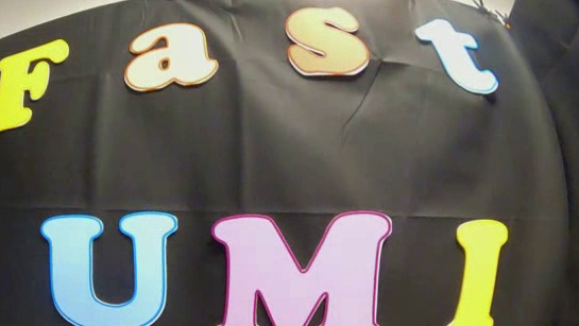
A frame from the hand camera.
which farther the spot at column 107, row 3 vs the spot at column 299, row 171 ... the spot at column 107, row 3
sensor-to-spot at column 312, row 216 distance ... 65.6 centimetres
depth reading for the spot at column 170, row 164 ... 69.5 centimetres
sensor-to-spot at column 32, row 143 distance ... 69.3 centimetres
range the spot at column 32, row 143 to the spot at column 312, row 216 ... 72.2 centimetres
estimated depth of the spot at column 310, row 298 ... 60.9 centimetres
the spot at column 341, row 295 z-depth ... 61.4 centimetres
